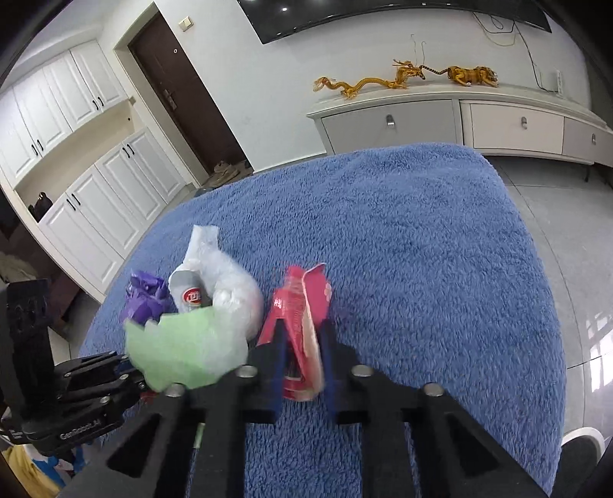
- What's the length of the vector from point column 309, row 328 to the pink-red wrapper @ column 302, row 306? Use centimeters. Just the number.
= 1.6
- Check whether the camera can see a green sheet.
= Yes
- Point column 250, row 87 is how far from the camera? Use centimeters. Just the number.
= 100.3
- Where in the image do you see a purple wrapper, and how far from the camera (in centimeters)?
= column 143, row 297, 18.6 cm
